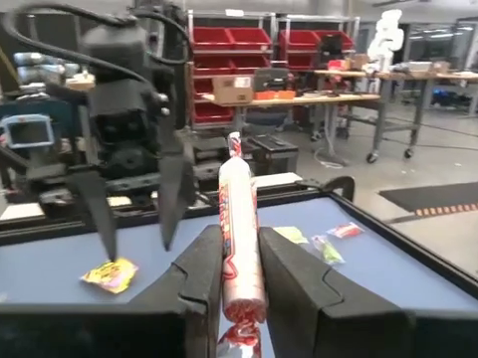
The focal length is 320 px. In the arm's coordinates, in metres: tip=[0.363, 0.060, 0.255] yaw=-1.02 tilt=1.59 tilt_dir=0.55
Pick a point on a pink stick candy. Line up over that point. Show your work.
Pink stick candy: pixel (234, 239)
Spot straight below the gripper: (242, 235)
Offset right in the image ≈ -0.004 m
Offset up in the image ≈ -0.010 m
Image right, in the arm's axes = (cos(yaw), sin(yaw)) = (cos(-1.02), sin(-1.02)) = (0.523, -0.852)
Image up, in the arm's axes = (-sin(yaw), cos(yaw)) = (0.852, 0.523)
Move = offset right × image right + offset up × image up = -0.004 × (0.523, -0.852) + (-0.010) × (0.852, 0.523) = (-0.011, -0.002) m
New position = tip + move = (0.363, 0.060) + (-0.011, -0.002) = (0.352, 0.058) m
Distance to move = √((-0.011)² + (-0.002)²) = 0.011 m
Lined up before the move (within 0.02 m)? 0.011 < 0.02, so yes
